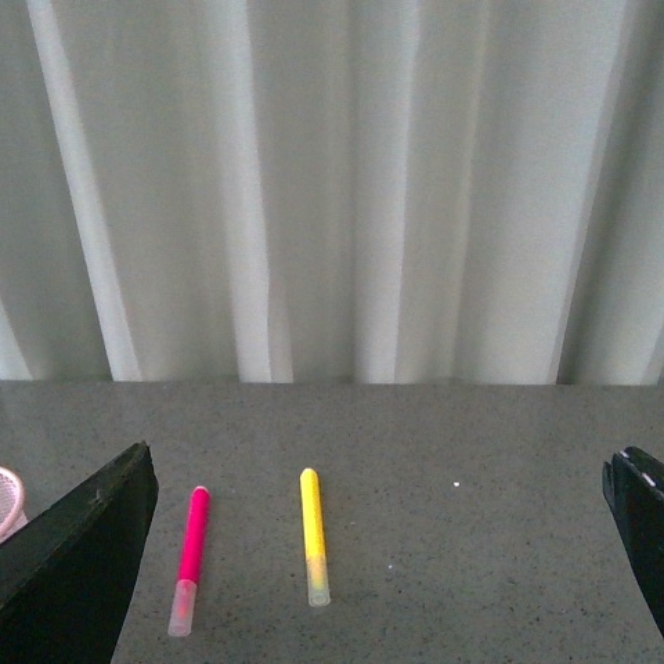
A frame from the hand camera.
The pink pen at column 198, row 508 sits forty centimetres from the gripper's fingertips.
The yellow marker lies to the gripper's left.
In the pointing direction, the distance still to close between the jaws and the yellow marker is twenty-four centimetres.
